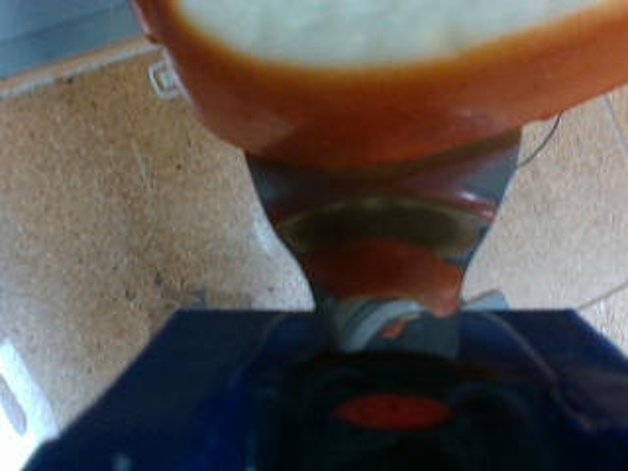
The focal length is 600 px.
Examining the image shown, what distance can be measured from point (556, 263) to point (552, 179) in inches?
1.68

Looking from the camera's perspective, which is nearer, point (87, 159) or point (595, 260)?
point (87, 159)

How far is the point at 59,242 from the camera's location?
0.252 meters

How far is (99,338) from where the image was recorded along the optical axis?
25.3 centimetres

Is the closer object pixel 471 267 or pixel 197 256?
pixel 197 256

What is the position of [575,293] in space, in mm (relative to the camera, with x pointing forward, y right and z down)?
(305, 127, 30)

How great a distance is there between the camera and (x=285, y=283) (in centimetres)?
27.3

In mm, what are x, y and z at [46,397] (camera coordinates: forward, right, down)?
(247, -114, 67)

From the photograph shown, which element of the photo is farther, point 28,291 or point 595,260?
point 595,260

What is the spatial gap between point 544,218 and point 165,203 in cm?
18.5

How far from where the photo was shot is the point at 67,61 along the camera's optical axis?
0.641ft

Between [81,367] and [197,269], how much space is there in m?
0.062

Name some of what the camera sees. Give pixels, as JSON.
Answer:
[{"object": "toast", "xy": [371, 59]}]

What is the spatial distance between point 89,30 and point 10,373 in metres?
0.142

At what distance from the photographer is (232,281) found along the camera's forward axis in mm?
267

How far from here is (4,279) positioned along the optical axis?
24.7 centimetres

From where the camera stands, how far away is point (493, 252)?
0.972 feet

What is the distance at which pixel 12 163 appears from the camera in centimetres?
25.0
